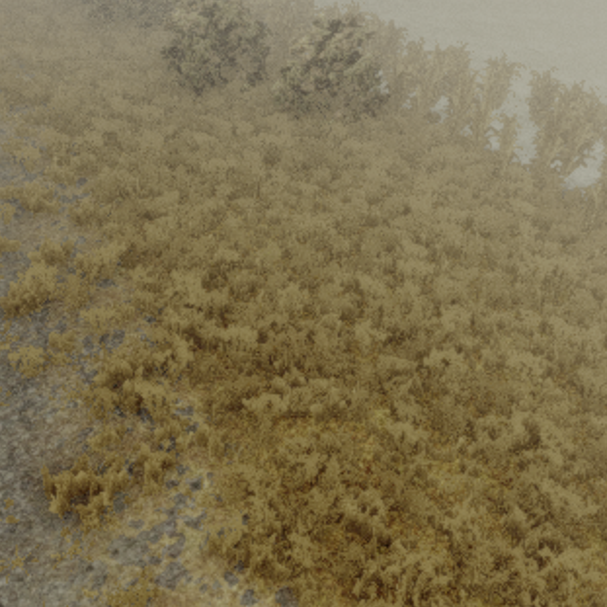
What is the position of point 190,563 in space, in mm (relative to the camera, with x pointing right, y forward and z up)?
(-1078, 6903, -2522)

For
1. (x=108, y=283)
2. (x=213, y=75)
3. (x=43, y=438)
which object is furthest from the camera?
(x=213, y=75)

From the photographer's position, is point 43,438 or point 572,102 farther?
point 572,102

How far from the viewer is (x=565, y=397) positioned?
864cm

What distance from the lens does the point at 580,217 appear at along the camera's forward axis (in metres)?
12.5

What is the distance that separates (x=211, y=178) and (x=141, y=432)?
253 inches

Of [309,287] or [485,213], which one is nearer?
[309,287]

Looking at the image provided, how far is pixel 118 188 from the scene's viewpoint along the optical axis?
12668 millimetres

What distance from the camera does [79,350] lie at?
30.1ft

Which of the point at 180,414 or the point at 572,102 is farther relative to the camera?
the point at 572,102

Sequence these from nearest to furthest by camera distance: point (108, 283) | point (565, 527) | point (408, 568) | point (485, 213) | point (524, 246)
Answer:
point (408, 568) < point (565, 527) < point (108, 283) < point (524, 246) < point (485, 213)

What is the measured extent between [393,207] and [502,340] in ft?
12.4

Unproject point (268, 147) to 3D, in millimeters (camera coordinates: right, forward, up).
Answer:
(-802, 14521, 3724)

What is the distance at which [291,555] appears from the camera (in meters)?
6.73

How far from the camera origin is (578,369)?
9202 millimetres

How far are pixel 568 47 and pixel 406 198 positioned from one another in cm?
1989

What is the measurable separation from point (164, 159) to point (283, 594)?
31.5 feet

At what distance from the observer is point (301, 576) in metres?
6.62

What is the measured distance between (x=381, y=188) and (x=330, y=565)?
8.04m

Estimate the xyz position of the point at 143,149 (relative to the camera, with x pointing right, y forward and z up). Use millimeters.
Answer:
(-3444, 13734, 3422)

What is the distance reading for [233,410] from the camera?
28.0ft

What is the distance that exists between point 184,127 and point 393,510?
11.1 m

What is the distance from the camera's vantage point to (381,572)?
266 inches
